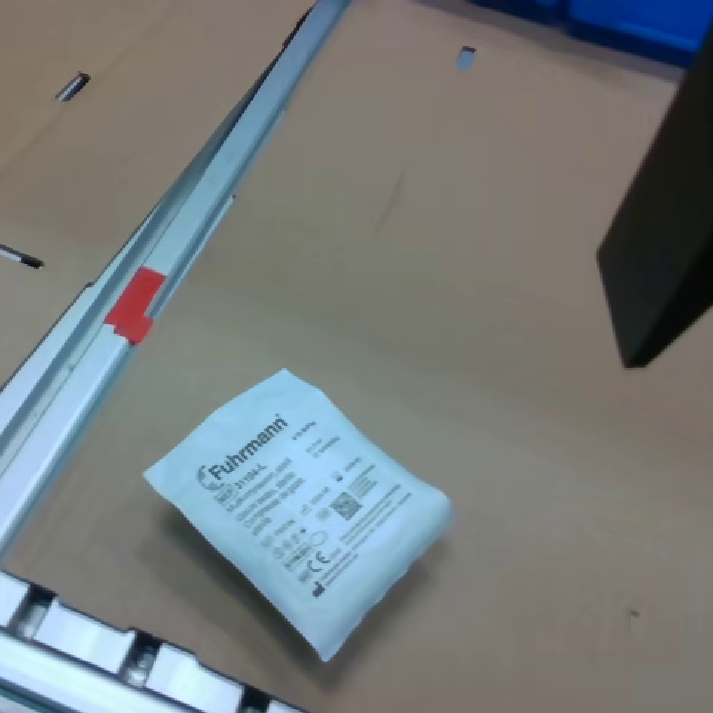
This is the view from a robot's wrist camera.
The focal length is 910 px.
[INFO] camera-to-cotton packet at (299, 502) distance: 12.4 inches
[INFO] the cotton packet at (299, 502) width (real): 3.4 inches
